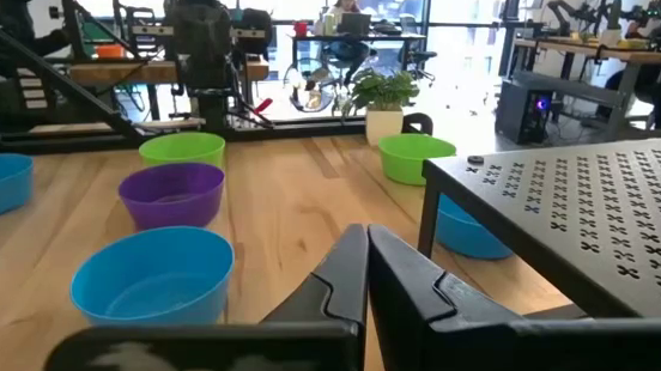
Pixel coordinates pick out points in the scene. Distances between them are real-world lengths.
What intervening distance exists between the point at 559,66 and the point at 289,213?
4.241 metres

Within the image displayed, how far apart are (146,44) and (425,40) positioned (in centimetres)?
427.4

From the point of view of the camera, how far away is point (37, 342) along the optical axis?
296 millimetres

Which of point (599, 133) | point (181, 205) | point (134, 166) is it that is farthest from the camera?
point (599, 133)

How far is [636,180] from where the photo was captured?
21.0cm

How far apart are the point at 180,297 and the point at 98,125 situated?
0.564 metres

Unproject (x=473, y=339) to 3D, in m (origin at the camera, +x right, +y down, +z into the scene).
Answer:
(0.018, 0.019, 0.049)

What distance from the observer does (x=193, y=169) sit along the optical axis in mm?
512

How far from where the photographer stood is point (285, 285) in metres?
0.361

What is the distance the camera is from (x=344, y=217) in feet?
1.568

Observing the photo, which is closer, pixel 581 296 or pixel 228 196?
pixel 581 296

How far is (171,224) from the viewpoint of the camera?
42.5 centimetres

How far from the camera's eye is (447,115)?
4.099 metres

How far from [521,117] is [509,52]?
1322 millimetres

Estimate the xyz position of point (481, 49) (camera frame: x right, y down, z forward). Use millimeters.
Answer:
(1755, -1575, 4439)

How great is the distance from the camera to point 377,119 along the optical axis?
0.696 m

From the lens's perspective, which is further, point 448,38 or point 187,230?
point 448,38

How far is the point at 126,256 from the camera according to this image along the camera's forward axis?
0.343 metres

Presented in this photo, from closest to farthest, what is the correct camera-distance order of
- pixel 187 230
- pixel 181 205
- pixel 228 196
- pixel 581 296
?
pixel 581 296 < pixel 187 230 < pixel 181 205 < pixel 228 196

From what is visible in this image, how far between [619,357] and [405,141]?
2.021ft

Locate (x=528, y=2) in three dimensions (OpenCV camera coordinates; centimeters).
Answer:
(215.7, -198.8, 413.7)

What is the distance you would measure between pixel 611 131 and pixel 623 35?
796 millimetres

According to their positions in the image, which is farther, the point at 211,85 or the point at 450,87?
the point at 450,87
